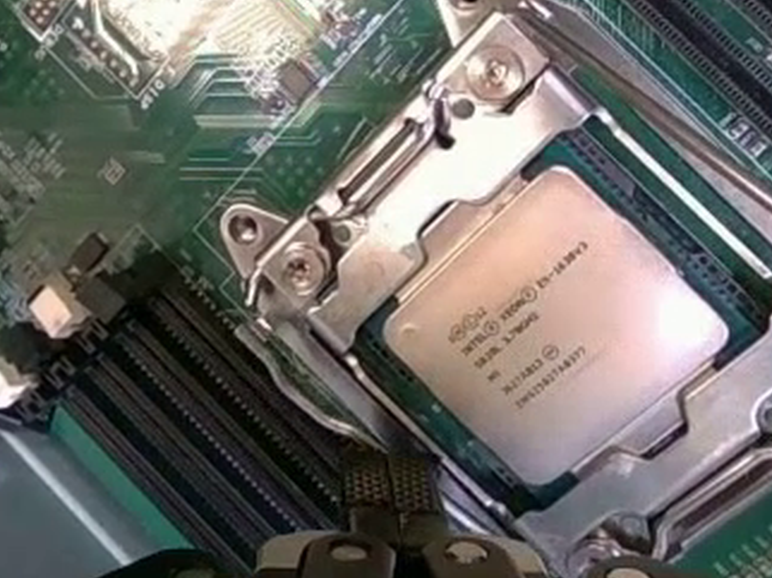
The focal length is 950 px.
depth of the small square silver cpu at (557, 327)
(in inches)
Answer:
~6 in.
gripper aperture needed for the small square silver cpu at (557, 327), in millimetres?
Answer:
~41 mm.
